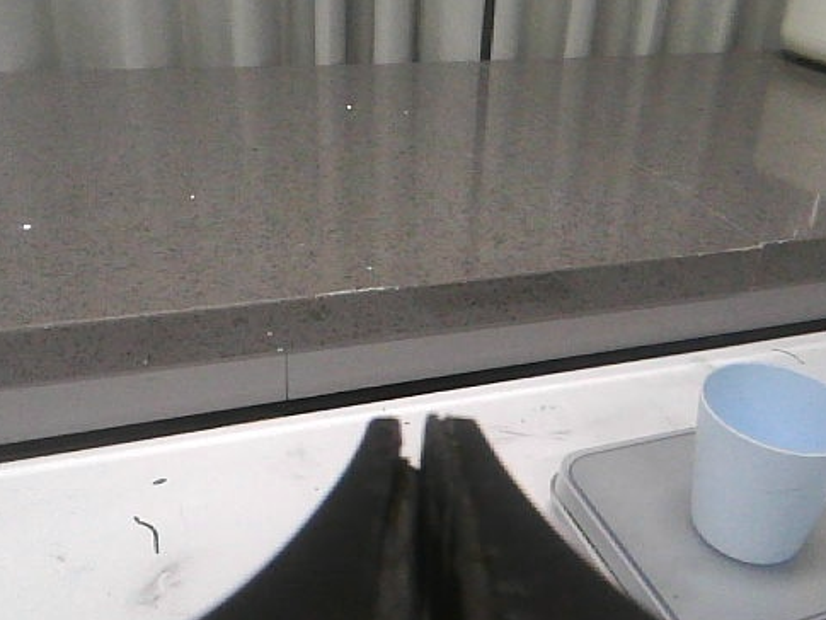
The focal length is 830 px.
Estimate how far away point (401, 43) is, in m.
1.173
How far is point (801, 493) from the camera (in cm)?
39.9
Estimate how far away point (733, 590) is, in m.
0.419
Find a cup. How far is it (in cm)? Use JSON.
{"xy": [779, 457], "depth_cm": 38.7}
